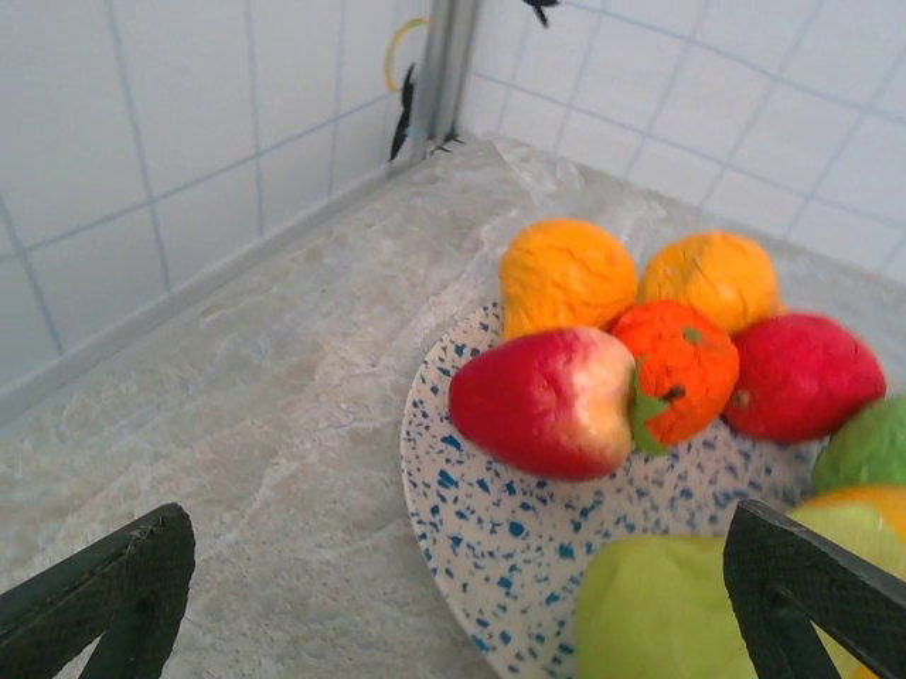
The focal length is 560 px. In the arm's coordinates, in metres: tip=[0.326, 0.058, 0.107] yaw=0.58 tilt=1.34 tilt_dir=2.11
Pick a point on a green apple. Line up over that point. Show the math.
Green apple: pixel (871, 446)
Spot straight below the gripper: below the picture
Error right in the picture ≈ 0.169 m
Error up in the picture ≈ 0.082 m
Picture right, in the arm's axes = (cos(yaw), sin(yaw)) = (cos(0.58), sin(0.58)) = (0.836, 0.548)
Picture up, in the arm's axes = (-sin(yaw), cos(yaw)) = (-0.548, 0.836)
Move = error right × picture right + error up × picture up = 0.169 × (0.836, 0.548) + 0.082 × (-0.548, 0.836) = (0.096, 0.161) m
Target = tip + move = (0.326, 0.058) + (0.096, 0.161) = (0.422, 0.219) m
Length of the move = √(0.096² + 0.161²) = 0.187 m
Lined up before moving (within 0.02 m)? 0.187 ≥ 0.02, so no
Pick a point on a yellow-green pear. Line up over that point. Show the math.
Yellow-green pear: pixel (658, 621)
Spot straight below the gripper: below the picture
Error right in the picture ≈ 0.058 m
Error up in the picture ≈ 0.007 m
Picture right, in the arm's axes = (cos(yaw), sin(yaw)) = (cos(0.58), sin(0.58)) = (0.836, 0.548)
Picture up, in the arm's axes = (-sin(yaw), cos(yaw)) = (-0.548, 0.836)
Move = error right × picture right + error up × picture up = 0.058 × (0.836, 0.548) + 0.007 × (-0.548, 0.836) = (0.045, 0.038) m
Target = tip + move = (0.326, 0.058) + (0.045, 0.038) = (0.371, 0.096) m
Length of the move = √(0.045² + 0.038²) = 0.059 m
Lined up before moving (within 0.02 m)? 0.059 ≥ 0.02, so no
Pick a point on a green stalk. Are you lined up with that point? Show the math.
Green stalk: pixel (646, 410)
Spot straight below the gripper: below the picture
Error right in the picture ≈ 0.076 m
Error up in the picture ≈ 0.081 m
Picture right, in the arm's axes = (cos(yaw), sin(yaw)) = (cos(0.58), sin(0.58)) = (0.836, 0.548)
Picture up, in the arm's axes = (-sin(yaw), cos(yaw)) = (-0.548, 0.836)
Move = error right × picture right + error up × picture up = 0.076 × (0.836, 0.548) + 0.081 × (-0.548, 0.836) = (0.019, 0.109) m
Target = tip + move = (0.326, 0.058) + (0.019, 0.109) = (0.345, 0.167) m
Length of the move = √(0.019² + 0.109²) = 0.111 m
Lined up (within 0.02 m)? 0.111 ≥ 0.02, so no
